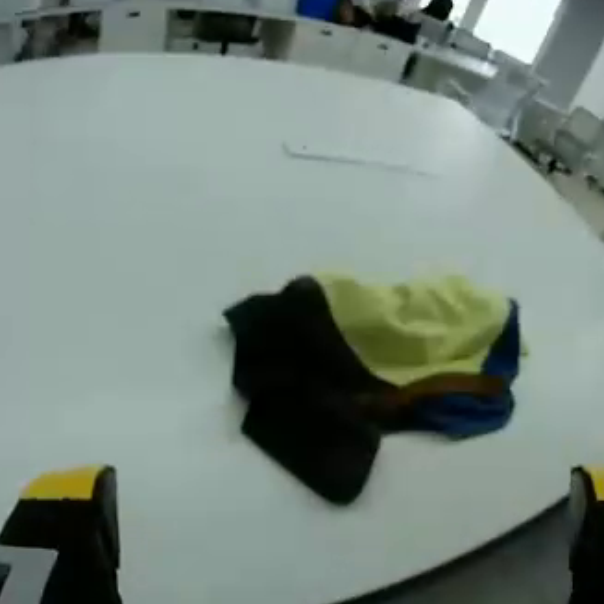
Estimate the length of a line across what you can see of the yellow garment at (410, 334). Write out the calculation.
True size: about 8.6 cm
Edges: (410, 381), (412, 283)
Size in the image = sqrt((412 - 410)^2 + (381 - 283)^2) = 98 px
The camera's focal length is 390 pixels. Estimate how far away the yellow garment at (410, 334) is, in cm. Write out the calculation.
Depth = focal length * true size / size in the image = 390 * 8.6 / 98 = 34.2 cm
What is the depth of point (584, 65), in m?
3.017
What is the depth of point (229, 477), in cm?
25.4
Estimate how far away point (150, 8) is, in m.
1.537
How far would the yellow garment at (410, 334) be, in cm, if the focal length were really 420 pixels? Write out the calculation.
Depth = focal length * true size / size in the image = 420 * 8.6 / 98 = 36.9 cm
